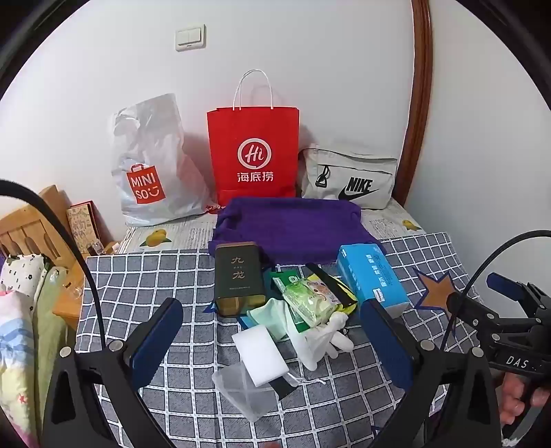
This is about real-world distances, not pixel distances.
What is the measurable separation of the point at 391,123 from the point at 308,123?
13.53 inches

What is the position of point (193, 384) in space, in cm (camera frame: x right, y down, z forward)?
(-11.4, 21.0, 24.0)

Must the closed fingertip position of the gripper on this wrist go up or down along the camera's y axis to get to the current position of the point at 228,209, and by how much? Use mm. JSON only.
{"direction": "up", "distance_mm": 110}

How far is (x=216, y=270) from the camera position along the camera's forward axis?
340 millimetres

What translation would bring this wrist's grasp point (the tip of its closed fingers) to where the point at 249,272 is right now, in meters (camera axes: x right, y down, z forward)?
(-0.036, 0.018, 0.205)

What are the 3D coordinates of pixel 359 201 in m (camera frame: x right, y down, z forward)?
(0.267, -0.116, 0.596)

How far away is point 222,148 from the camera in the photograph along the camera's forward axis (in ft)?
1.613

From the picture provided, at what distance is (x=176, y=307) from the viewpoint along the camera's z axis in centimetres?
9.6

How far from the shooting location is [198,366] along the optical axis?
260 mm

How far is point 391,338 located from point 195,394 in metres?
0.286

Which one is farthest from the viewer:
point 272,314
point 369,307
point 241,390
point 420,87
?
point 420,87

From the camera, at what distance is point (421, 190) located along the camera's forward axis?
682mm

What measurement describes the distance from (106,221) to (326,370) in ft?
3.001

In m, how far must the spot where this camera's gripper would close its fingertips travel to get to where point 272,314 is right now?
0.211

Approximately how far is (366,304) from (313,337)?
189 mm

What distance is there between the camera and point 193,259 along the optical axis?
0.419 m

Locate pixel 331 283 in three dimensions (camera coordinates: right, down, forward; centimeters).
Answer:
(10.6, 7.7, 35.9)

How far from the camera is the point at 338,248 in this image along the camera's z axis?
1.373 ft

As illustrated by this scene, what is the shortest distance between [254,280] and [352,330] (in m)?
0.187

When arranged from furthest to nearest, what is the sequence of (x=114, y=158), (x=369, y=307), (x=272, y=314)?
(x=114, y=158)
(x=272, y=314)
(x=369, y=307)

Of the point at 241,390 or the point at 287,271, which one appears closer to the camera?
the point at 241,390

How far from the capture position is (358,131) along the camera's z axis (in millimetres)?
637

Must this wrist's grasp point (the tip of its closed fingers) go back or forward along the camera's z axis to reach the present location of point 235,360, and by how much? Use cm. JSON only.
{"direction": "forward", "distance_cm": 14.8}

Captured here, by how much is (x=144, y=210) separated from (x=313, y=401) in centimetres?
54.3

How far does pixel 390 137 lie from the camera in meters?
0.661

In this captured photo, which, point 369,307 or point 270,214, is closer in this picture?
point 369,307

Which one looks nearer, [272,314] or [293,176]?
[272,314]
